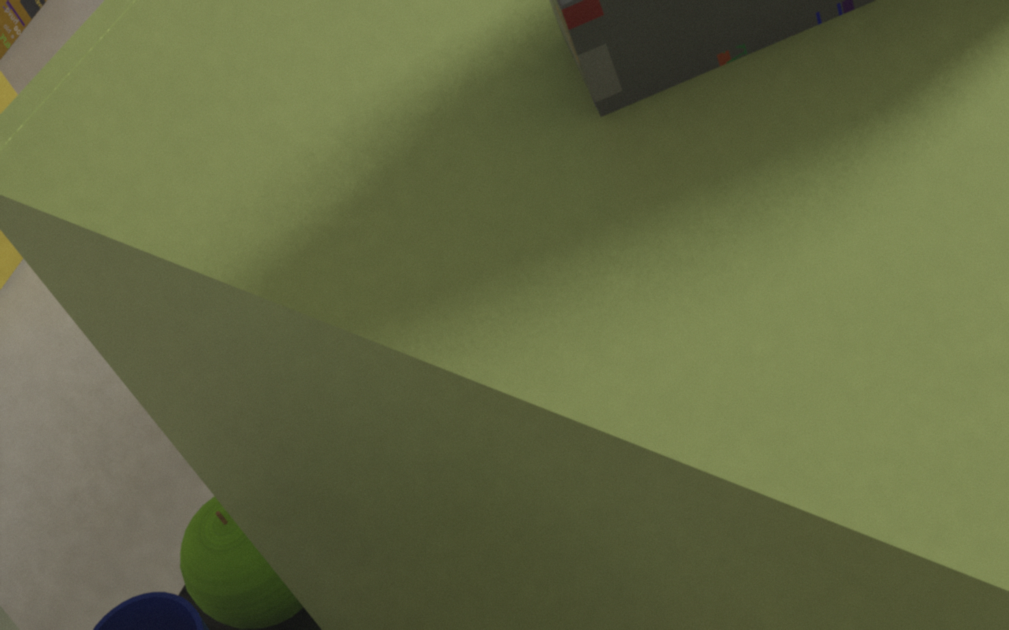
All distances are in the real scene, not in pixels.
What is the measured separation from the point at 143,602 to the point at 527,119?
1.461ft

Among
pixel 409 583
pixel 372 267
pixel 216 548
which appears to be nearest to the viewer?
pixel 372 267

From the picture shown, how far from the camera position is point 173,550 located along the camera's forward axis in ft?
7.25

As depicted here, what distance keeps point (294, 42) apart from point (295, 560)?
26.6 centimetres

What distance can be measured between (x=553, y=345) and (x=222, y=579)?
0.50 m

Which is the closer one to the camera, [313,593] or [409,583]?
[409,583]

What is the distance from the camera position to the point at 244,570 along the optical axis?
929mm

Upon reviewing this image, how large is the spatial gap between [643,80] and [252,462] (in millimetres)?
246

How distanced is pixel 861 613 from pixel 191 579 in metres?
0.56

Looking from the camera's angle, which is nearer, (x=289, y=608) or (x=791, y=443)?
(x=791, y=443)

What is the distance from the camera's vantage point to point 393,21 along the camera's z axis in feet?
1.91

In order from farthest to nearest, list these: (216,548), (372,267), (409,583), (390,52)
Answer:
(216,548)
(409,583)
(390,52)
(372,267)

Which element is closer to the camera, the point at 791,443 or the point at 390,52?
the point at 791,443

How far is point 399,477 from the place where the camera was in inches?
23.18

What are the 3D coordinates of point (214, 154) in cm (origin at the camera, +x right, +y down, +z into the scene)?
(-9.4, -5.2, 57.0)

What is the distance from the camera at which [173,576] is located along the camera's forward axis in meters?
2.19

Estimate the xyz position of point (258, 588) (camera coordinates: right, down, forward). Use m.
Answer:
(-0.130, 0.145, 0.931)

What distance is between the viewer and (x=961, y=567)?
0.41m

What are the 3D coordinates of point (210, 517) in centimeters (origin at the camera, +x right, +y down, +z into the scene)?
(-15.8, 10.9, 94.7)

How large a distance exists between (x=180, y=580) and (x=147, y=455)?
0.699 ft

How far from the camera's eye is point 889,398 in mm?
438

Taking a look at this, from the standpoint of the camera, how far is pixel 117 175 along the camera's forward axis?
1.896ft

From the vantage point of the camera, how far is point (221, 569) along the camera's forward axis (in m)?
0.93
